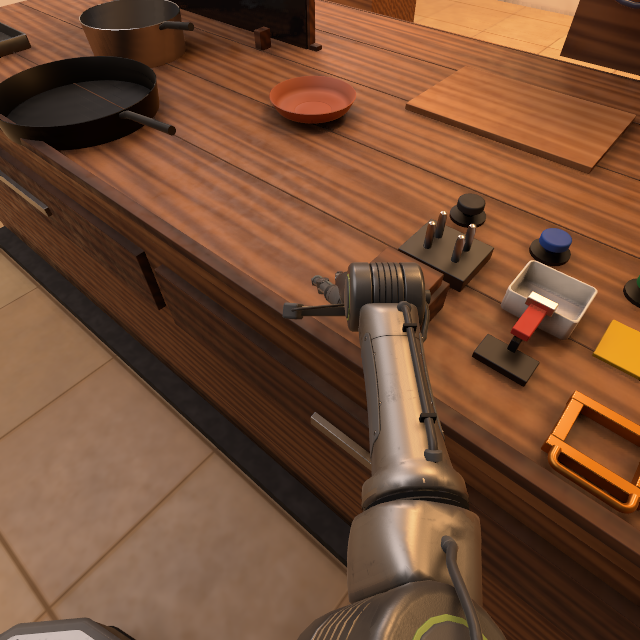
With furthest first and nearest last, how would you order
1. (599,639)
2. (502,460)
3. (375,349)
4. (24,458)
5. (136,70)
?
1. (24,458)
2. (136,70)
3. (599,639)
4. (502,460)
5. (375,349)

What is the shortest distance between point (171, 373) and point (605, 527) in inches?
56.32

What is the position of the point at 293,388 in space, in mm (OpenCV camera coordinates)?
(-54, 140, 923)

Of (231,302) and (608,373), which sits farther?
(231,302)

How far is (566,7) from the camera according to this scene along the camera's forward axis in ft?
14.15

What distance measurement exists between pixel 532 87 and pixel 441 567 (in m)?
1.47

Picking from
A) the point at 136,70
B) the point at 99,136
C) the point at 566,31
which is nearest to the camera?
the point at 99,136

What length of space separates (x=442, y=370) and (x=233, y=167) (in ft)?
2.36

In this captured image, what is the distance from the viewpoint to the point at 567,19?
426.3 centimetres

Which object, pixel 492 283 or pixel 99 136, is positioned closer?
pixel 492 283

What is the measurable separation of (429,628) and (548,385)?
1.867 ft

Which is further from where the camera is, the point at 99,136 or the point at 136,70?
the point at 136,70

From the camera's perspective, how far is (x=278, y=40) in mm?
1648

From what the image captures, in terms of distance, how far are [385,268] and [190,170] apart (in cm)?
81.4

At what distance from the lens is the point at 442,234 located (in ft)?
2.88

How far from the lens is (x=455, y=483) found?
1.000 feet

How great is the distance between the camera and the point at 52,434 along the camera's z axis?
1.57 m

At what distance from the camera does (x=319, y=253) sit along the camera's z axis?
901 millimetres

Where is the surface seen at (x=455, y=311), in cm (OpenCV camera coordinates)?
(23.9, -1.5, 80.0)

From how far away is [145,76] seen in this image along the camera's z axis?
4.471 ft

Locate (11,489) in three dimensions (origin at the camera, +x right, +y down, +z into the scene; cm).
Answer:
(-98.9, 54.3, 145.2)

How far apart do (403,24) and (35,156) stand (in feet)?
4.58

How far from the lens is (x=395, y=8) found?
11.096ft
